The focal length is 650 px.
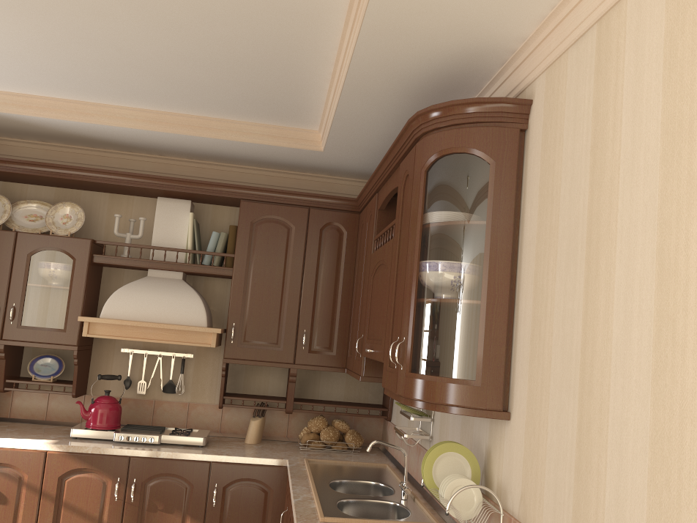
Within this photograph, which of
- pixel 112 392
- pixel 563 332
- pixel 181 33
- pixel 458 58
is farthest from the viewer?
pixel 112 392

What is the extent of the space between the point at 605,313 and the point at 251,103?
223 cm

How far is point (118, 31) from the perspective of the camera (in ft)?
8.36

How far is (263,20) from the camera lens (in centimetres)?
234

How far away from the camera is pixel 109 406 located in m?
3.48

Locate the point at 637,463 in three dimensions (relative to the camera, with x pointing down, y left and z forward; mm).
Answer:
(409, -586, 1312)

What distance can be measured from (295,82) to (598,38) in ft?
5.00

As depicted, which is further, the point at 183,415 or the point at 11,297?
the point at 183,415

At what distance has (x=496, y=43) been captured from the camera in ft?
7.01

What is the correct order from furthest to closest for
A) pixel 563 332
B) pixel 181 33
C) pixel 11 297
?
1. pixel 11 297
2. pixel 181 33
3. pixel 563 332

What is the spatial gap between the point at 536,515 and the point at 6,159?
3.29 meters

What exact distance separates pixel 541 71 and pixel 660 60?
2.19 ft

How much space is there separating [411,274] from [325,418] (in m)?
1.83

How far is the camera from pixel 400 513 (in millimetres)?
2649

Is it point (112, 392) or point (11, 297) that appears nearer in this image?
point (11, 297)

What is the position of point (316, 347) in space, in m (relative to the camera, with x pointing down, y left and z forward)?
(0.50, 0.18, 3.76)

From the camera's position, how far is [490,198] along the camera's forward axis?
2.09 meters

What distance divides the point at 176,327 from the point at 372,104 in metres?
1.63

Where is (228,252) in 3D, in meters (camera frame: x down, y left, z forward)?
(-0.05, 0.70, 3.82)

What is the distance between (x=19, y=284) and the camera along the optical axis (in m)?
3.59

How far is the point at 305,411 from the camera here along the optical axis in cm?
379

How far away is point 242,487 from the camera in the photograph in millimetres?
3342

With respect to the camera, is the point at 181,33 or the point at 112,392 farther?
the point at 112,392
